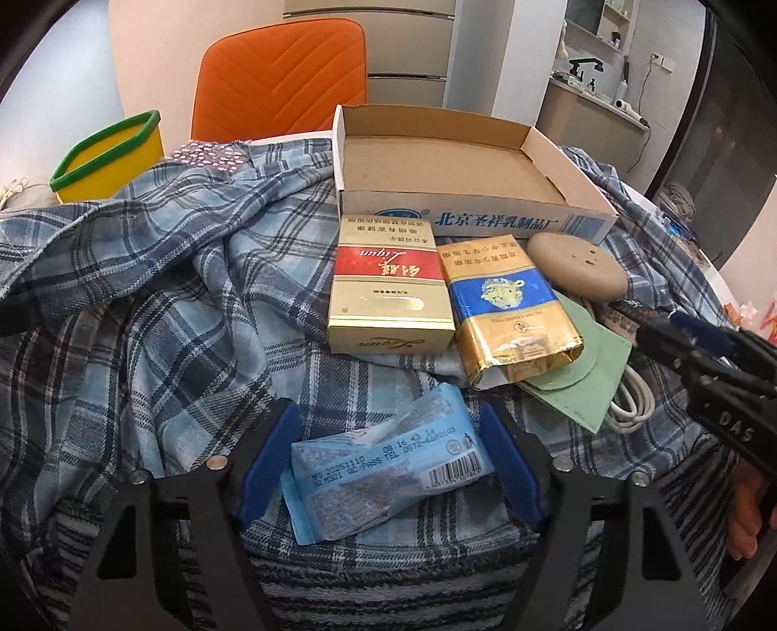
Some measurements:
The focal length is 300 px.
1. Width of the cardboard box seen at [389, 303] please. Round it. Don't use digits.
five centimetres
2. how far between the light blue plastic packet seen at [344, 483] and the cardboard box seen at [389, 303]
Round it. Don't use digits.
eight centimetres
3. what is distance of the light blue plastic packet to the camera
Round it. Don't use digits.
ten centimetres
